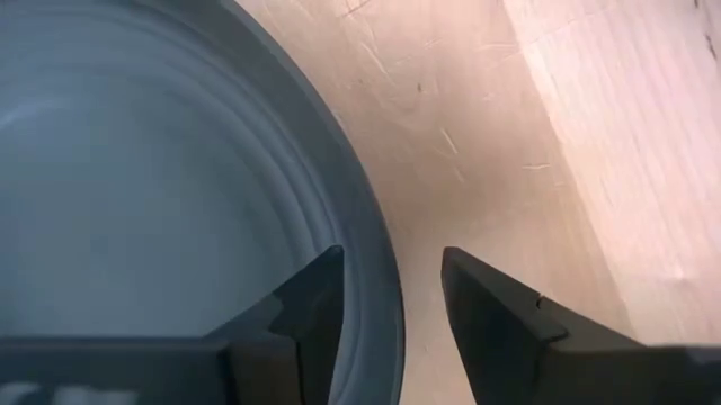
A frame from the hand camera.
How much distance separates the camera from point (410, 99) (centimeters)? 12 cm
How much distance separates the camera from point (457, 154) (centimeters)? 12 cm
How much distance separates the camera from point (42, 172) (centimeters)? 14 cm
